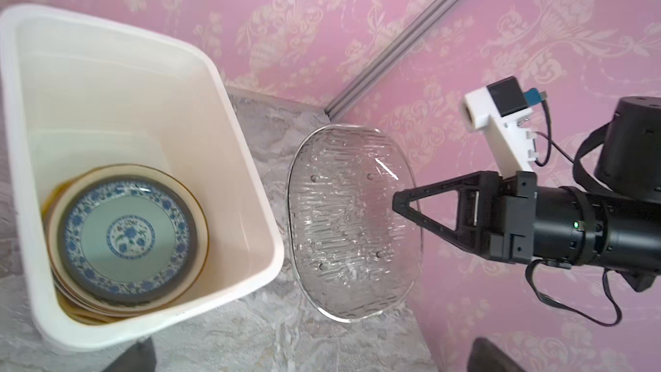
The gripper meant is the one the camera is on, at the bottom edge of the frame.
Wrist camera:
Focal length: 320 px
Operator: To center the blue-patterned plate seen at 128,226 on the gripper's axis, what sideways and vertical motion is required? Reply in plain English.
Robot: Aligning the claw with the blue-patterned plate seen at 128,226 in the gripper's frame takes 226 mm left and 151 mm down.
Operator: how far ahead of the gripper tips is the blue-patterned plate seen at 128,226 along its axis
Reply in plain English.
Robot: In the gripper's forward direction, the gap from the tips to the blue-patterned plate seen at 128,226 measures 276 mm.
